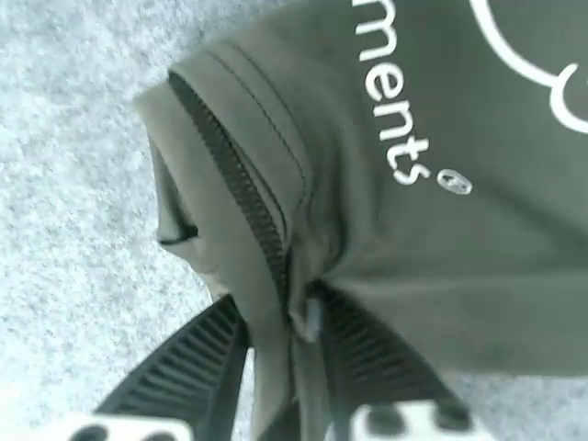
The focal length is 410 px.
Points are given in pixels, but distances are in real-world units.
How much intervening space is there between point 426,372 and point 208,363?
0.048 meters

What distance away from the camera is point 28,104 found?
0.524ft

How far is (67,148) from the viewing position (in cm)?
16.5

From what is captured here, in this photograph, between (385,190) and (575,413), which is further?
(575,413)

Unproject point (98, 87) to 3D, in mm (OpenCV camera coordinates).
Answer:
(-74, -51, 159)

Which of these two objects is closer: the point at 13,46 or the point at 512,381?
the point at 13,46

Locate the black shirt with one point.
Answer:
(441,231)

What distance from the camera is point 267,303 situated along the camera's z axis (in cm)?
11.8

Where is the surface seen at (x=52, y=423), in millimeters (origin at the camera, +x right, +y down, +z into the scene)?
(-124, 104, 214)

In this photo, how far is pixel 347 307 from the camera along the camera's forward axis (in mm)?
116

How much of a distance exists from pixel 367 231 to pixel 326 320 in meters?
0.048

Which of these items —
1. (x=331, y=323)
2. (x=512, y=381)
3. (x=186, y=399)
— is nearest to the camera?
(x=186, y=399)

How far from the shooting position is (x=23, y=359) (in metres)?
0.201

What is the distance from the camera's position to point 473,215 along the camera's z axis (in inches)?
5.84

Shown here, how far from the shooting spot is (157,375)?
90mm

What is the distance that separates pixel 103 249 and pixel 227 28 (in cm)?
10.5

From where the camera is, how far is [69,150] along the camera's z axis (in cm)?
16.6

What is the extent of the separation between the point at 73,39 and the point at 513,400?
25.6 centimetres
